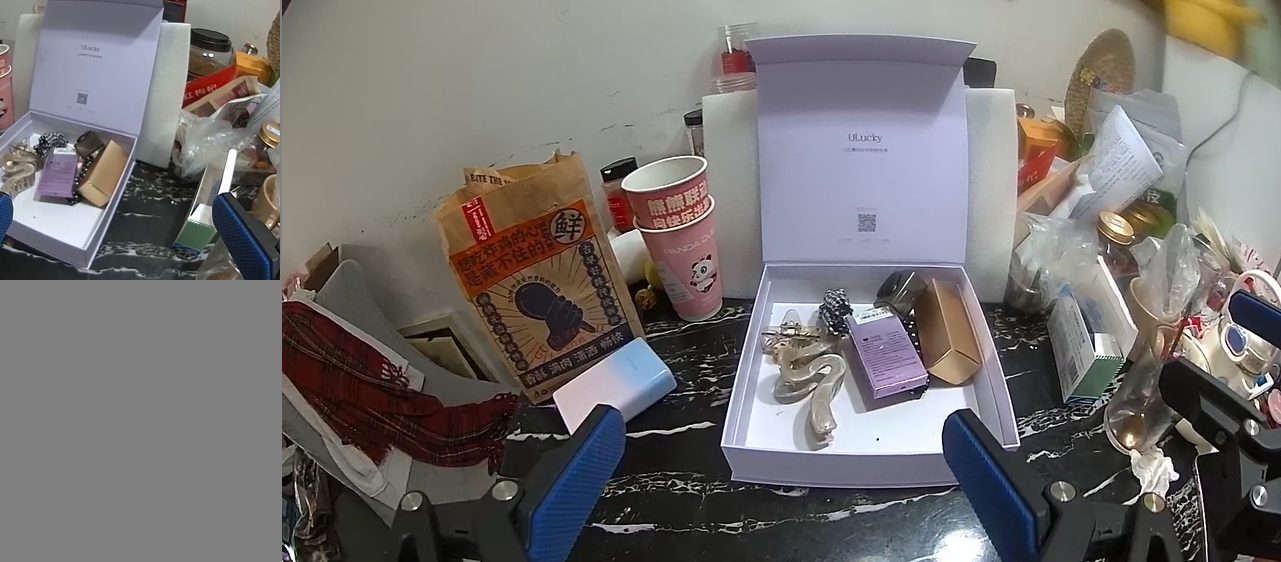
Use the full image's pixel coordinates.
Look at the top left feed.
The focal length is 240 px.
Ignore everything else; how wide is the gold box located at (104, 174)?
I'd estimate 48 millimeters.
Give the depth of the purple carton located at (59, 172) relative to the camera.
Maybe 361 millimeters.
